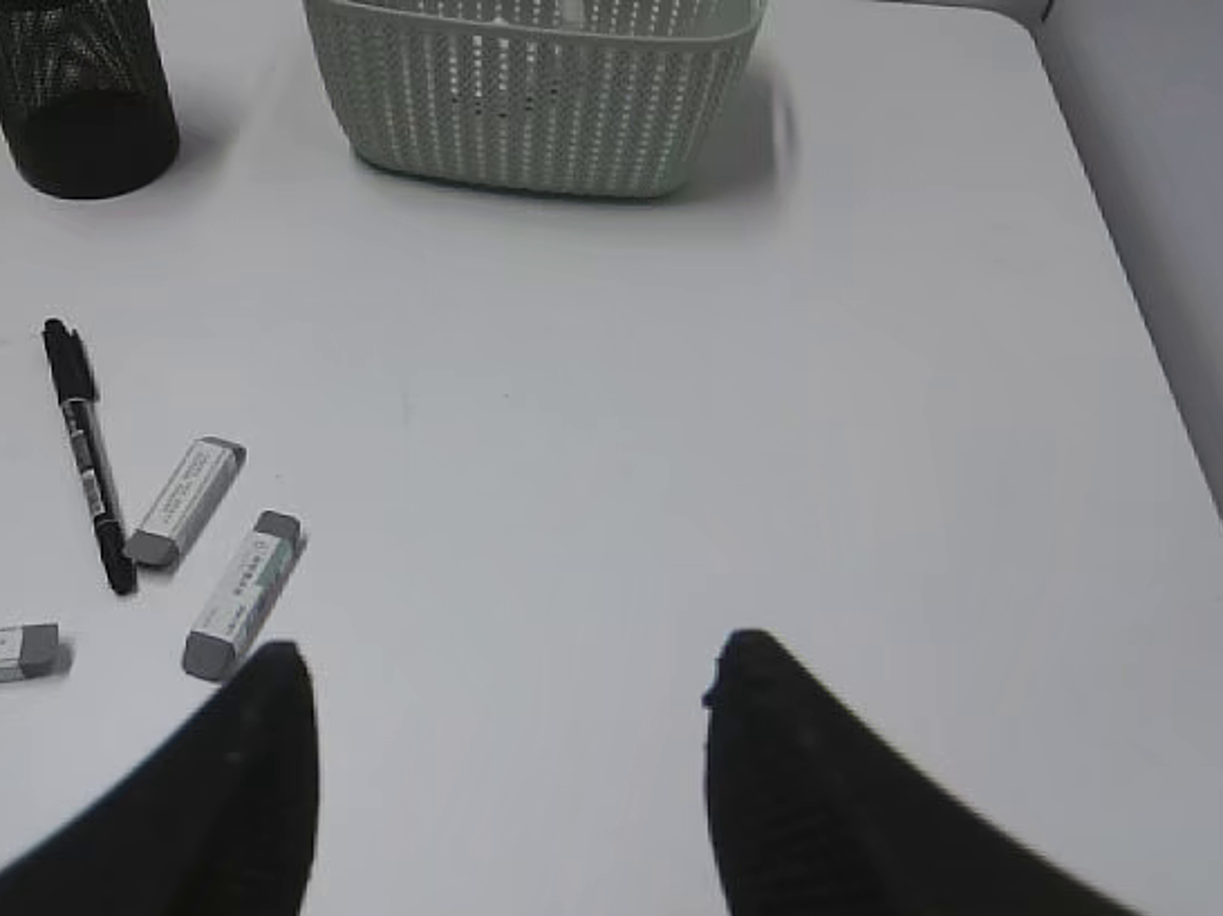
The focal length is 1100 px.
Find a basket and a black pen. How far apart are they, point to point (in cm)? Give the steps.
Basket: at (529, 95), depth ≈ 45.9 cm
Black pen: at (70, 370), depth ≈ 42.4 cm
Difference in the image plane ≈ 21.3 cm
Depth difference = 45.9 − 42.4 = 3.5 cm
Total distance = √(difference in the image plane² + depth difference²) = √(21.3² + 3.5²) = 21.6 cm
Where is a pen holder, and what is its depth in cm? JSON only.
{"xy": [70, 68], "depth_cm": 45.6}
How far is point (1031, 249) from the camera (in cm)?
50.0
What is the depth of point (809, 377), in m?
0.447
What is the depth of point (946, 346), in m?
0.460
